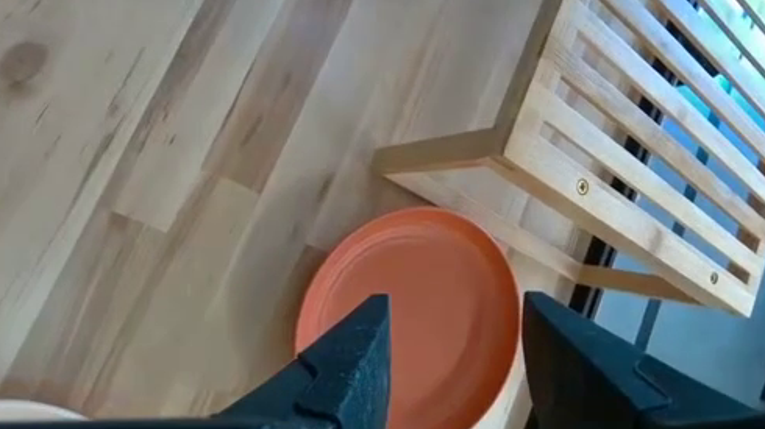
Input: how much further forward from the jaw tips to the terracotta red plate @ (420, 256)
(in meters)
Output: 0.280 m
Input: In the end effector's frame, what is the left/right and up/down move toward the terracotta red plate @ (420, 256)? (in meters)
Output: 0.006 m to the left, 0.110 m down
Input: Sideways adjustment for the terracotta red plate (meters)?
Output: 0.006 m to the left
